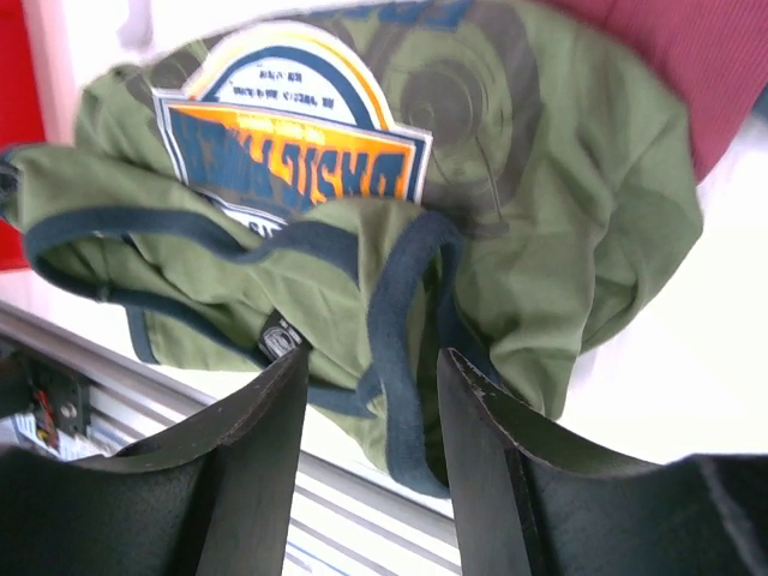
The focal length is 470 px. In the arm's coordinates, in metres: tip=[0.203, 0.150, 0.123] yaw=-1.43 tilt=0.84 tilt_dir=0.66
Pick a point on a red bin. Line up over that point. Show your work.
Red bin: at (19, 105)
Spot straight below the gripper: (415, 332)
Gap right in the image ≈ -0.395 m
Gap up in the image ≈ 0.131 m
Image right, in the arm's axes = (cos(yaw), sin(yaw)) = (cos(-1.43), sin(-1.43)) = (0.140, -0.990)
Image up, in the arm's axes = (-sin(yaw), cos(yaw)) = (0.990, 0.140)
Move = gap right · image right + gap up · image up = -0.395 · (0.140, -0.990) + 0.131 · (0.990, 0.140) = (0.074, 0.409) m
Target = tip + move = (0.203, 0.150) + (0.074, 0.409) = (0.277, 0.559) m
Length of the move = √(0.074² + 0.409²) = 0.416 m
Lined up before the move (within 0.02 m)? 0.416 ≥ 0.02, so no
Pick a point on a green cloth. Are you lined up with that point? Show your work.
Green cloth: at (420, 179)
Spot straight below the gripper: (415, 332)
Gap right in the image ≈ -0.008 m
Gap up in the image ≈ 0.058 m
Image right, in the arm's axes = (cos(yaw), sin(yaw)) = (cos(-1.43), sin(-1.43)) = (0.140, -0.990)
Image up, in the arm's axes = (-sin(yaw), cos(yaw)) = (0.990, 0.140)
Move = gap right · image right + gap up · image up = -0.008 · (0.140, -0.990) + 0.058 · (0.990, 0.140) = (0.056, 0.016) m
Target = tip + move = (0.203, 0.150) + (0.056, 0.016) = (0.259, 0.166) m
Length of the move = √(0.056² + 0.016²) = 0.058 m
Lined up (within 0.02 m)? 0.058 ≥ 0.02, so no
